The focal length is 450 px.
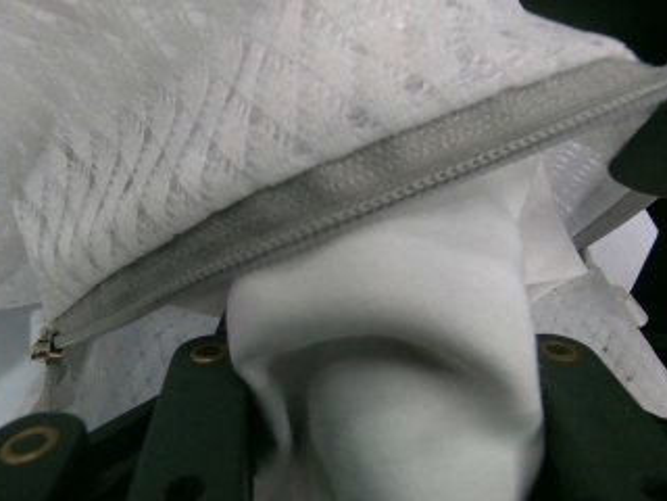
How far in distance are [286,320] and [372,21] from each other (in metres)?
0.045

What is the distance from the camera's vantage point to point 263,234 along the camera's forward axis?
0.066 meters

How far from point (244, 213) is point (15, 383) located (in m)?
0.095

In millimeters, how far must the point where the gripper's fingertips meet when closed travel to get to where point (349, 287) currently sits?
52

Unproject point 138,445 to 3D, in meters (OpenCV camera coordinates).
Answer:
(-0.030, 0.030, 0.069)

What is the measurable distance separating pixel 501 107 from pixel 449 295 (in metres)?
0.027

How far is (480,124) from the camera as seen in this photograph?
0.209 ft

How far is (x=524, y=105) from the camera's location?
0.065 meters

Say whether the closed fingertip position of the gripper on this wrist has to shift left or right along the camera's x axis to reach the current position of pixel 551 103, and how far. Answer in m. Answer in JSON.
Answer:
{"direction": "right", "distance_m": 0.026}

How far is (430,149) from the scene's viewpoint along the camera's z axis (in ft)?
0.208

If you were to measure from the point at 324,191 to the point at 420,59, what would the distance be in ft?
0.076

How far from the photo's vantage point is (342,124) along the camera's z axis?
0.063 meters

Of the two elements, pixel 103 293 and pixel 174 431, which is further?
pixel 103 293

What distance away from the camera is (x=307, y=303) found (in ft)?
0.207

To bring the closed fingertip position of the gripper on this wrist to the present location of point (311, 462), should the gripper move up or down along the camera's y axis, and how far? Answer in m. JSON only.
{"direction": "down", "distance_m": 0.024}

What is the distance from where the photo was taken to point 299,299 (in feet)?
0.208

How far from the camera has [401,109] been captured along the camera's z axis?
0.205ft

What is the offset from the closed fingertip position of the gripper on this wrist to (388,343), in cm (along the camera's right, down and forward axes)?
(0.3, 0.5, -5.1)

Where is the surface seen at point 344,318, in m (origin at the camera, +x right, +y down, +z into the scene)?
(0.002, 0.009, 0.062)

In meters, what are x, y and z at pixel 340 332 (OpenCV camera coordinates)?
(0.001, 0.011, 0.063)

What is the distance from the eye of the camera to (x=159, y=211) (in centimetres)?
7.0

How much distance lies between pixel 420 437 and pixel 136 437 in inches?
1.70

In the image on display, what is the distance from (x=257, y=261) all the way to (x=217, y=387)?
0.066 ft
